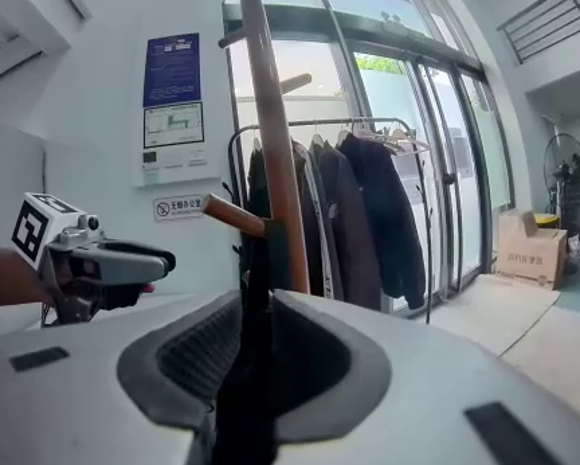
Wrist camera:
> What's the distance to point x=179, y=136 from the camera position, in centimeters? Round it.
77 centimeters.
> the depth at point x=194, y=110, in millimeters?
768 millimeters.
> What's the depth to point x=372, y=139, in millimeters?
799 millimeters.
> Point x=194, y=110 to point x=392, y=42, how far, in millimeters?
1991 millimeters.
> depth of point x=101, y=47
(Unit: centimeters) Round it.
55 centimeters.
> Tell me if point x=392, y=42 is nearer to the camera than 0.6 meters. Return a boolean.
False
